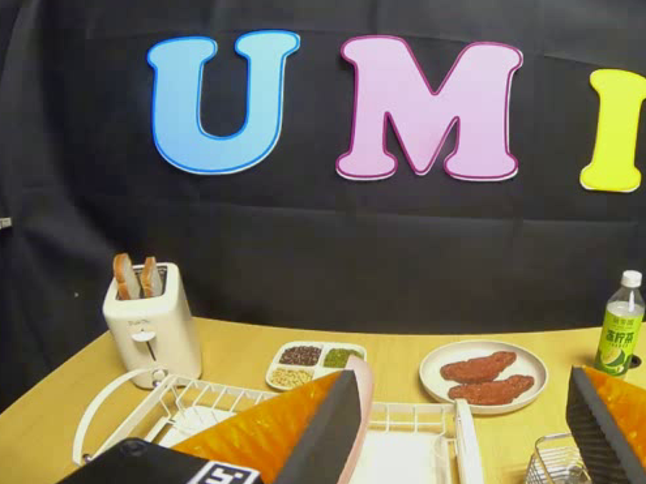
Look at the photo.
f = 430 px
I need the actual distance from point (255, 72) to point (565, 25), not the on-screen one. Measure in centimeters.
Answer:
around 63.9 centimeters
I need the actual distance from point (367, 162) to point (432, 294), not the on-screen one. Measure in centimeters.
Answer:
around 32.8 centimeters
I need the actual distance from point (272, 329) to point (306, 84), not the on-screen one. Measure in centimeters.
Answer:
around 54.3 centimeters
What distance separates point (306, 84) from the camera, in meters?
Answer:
around 0.762 meters
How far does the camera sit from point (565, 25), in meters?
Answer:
around 0.656 meters
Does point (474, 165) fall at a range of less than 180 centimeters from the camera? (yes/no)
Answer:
yes
